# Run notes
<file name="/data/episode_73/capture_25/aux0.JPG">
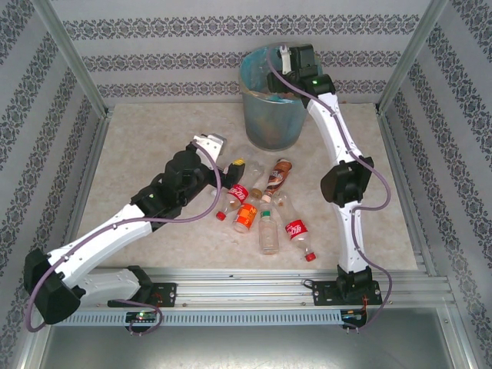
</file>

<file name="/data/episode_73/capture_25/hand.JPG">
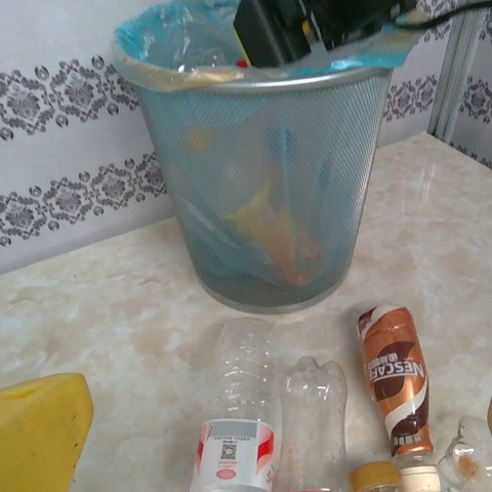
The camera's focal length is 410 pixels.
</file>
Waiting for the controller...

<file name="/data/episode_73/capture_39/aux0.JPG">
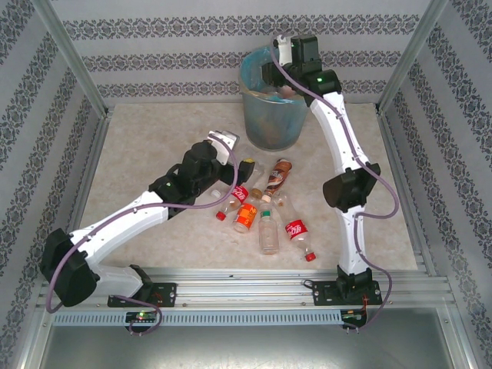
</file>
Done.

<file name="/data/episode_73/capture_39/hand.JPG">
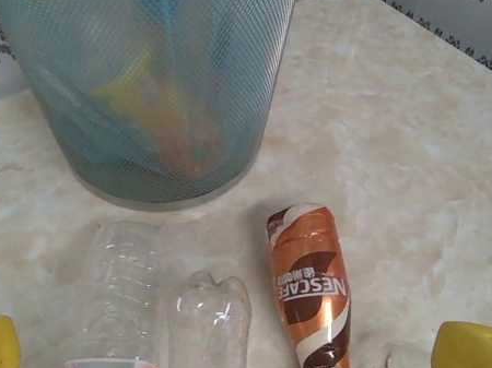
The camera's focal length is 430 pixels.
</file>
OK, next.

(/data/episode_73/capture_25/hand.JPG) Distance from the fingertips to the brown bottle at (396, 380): 11.5 inches.
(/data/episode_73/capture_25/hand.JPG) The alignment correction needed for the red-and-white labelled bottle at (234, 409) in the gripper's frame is 2.1 inches left and 9.5 inches down.
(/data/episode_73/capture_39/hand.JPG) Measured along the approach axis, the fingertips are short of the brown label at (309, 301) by 6.7 inches.
